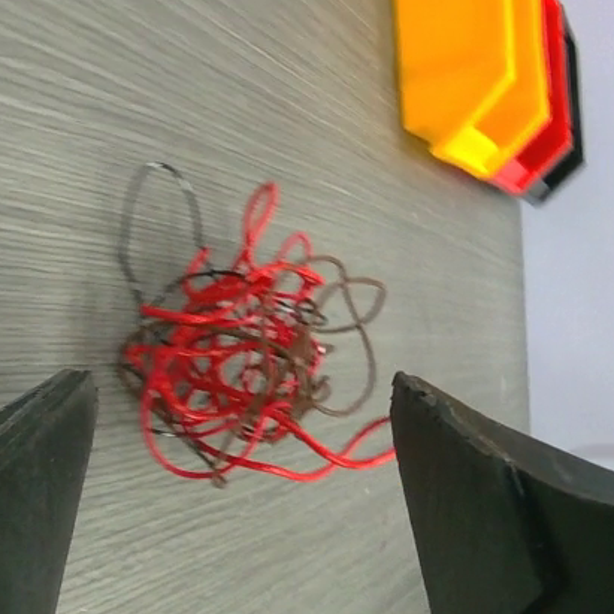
I need to line up with the yellow bin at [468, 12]. How far sideways? (in cm)
Right by 14.7 cm
How far ahead of your fingertips is the yellow bin, counting only the way the gripper faces? (in cm)
31.9 cm
